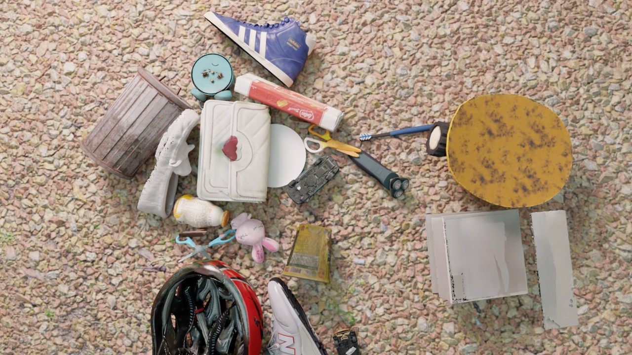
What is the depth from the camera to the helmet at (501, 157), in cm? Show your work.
Edges: (445, 150), (572, 150)
True size parallel to the image plane ≈ 24.5 cm
Size in the image = 572 − 445 = 127 px
Focal length ≈ 450 px
Distance from the camera = focal length × true size / size in the image = 450 × 24.5 / 127 = 86.8 cm
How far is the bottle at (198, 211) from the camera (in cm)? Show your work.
Edges: (174, 205), (227, 223)
True size parallel to the image plane ≈ 11.7 cm
Size in the image = √((227 − 174)² + (223 − 205)²) = 56 px
Distance from the camera = focal length × true size / size in the image = 450 × 11.7 / 56 = 94.0 cm
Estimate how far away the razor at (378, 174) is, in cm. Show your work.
Edges: (358, 152), (404, 192)
True size parallel to the image plane ≈ 12.4 cm
Size in the image = √((404 − 358)² + (192 − 152)²) = 61 px
Distance from the camera = focal length × true size / size in the image = 450 × 12.4 / 61 = 91.5 cm
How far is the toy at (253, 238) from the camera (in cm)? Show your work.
Edges: (232, 219), (263, 260)
True size parallel to the image plane ≈ 10.6 cm
Size in the image = √((263 − 232)² + (260 − 219)²) = 51 px
Distance from the camera = focal length × true size / size in the image = 450 × 10.6 / 51 = 93.5 cm
